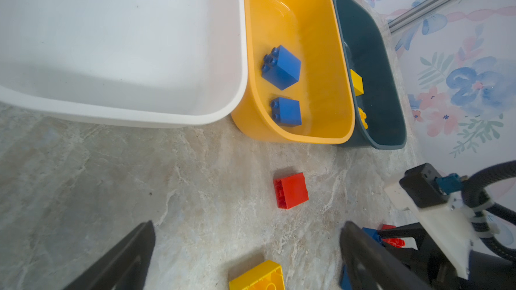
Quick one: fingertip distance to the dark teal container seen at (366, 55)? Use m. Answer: 0.426 m
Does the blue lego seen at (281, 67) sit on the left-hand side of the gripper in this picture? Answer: no
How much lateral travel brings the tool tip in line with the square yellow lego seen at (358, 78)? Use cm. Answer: 20.6 cm right
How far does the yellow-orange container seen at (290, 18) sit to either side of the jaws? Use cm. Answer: 7.8 cm right
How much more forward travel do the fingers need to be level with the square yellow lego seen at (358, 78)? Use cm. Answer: 28.2 cm
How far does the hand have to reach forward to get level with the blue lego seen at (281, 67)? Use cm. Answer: 17.9 cm
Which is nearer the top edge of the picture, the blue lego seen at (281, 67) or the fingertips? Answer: the blue lego seen at (281, 67)
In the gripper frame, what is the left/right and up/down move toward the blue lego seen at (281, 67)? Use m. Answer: 0.045 m right, then 0.035 m up
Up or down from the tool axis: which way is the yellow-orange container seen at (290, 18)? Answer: up
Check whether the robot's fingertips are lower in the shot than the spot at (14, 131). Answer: yes
